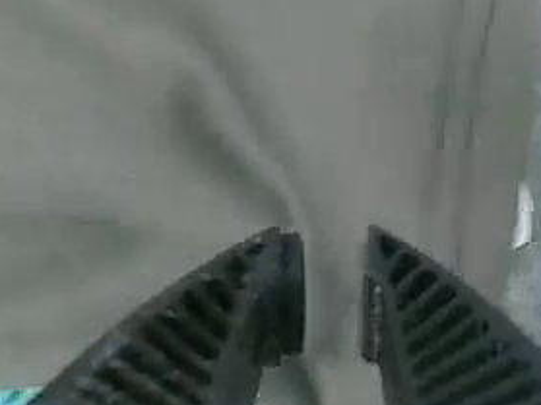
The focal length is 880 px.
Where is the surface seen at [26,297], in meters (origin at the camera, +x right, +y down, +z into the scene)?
(-0.049, 0.019, 0.185)

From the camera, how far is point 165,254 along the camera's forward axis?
7.18 inches

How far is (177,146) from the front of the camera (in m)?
0.18

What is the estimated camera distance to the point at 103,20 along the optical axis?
0.18 meters

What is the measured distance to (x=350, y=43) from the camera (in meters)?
0.18

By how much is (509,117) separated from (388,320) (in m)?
0.08

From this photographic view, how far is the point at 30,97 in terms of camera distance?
0.18 meters

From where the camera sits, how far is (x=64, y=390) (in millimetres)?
100

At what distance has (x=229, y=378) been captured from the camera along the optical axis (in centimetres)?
10.5

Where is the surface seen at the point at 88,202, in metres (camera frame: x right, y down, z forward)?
(-0.036, 0.000, 0.182)

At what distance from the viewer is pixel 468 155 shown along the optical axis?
0.18 metres

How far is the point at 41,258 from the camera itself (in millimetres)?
184

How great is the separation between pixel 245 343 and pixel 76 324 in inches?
3.18

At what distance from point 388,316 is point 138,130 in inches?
3.23

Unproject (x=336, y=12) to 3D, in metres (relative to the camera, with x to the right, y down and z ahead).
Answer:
(0.013, -0.039, 0.178)
